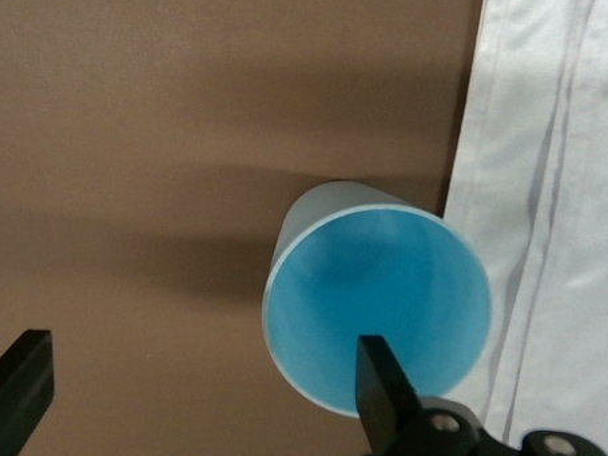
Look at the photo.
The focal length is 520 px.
Suppose someone nudged the blue cup at (365, 264) closer to the gripper. In the camera's view, would it shift left or right? Format: JSON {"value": "left"}
Which way, left or right, would I slide the gripper in a photo edit to move it away from the blue cup at (365, 264)? Format: JSON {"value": "left"}
